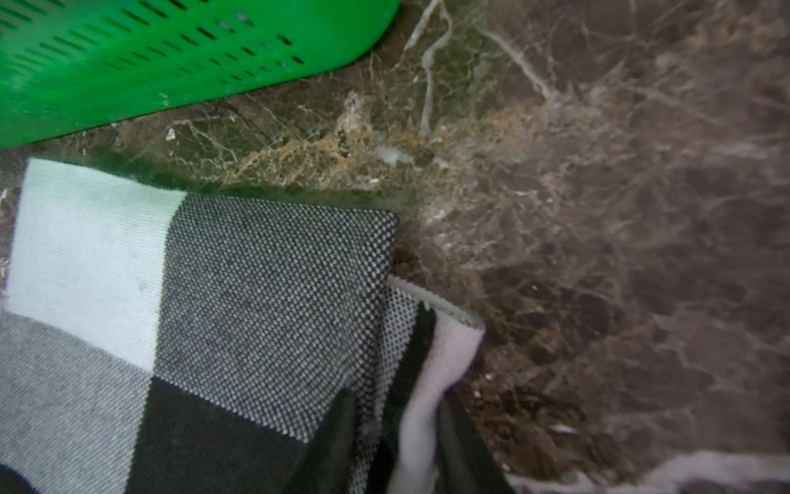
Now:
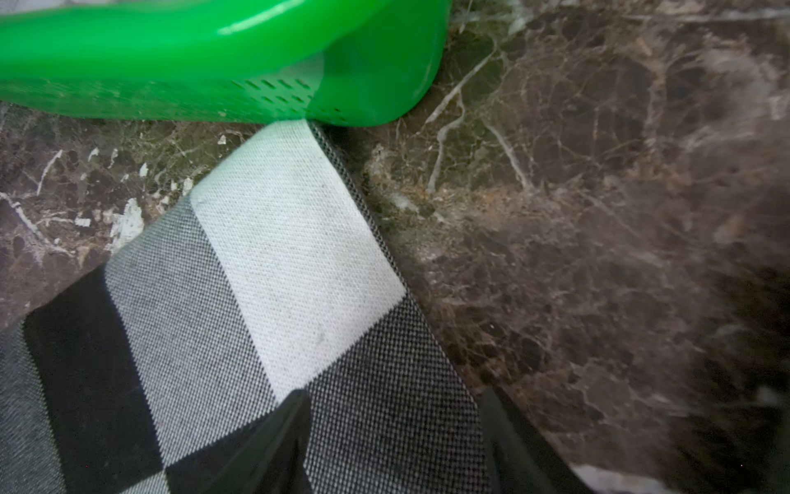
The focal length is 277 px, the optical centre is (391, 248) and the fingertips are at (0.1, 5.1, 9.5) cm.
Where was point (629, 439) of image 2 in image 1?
[760, 405]
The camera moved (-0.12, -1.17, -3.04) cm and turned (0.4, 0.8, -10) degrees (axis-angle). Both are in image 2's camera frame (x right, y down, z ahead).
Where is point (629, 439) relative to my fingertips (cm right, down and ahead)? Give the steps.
In image 1: (760, 405)
Lens distortion: small
Without the rotation = (760, 405) rotated by (-0.4, -0.8, 10) degrees = (719, 465)
Parallax in x = 719 − 629 = 90 px
Pixels from centre = 719 − 391 = 328 px
Depth = (focal length × move right − pixels from centre × move ahead) / parallax = (277 × (-0.12) − 328 × (-3.04)) / 90 = (-33.24 − (-997.12)) / 90 = 963.88 / 90 = 10.7 cm
Right of the camera ≈ 9.2 cm
Down from the camera ≈ 6.9 cm
Offset = (right, down, depth) − fingertips = (9.2, 6.9, 10.7) − (0.1, 5.1, 9.5) = (9.1, 1.8, 1.2) cm
Between the fingers? no
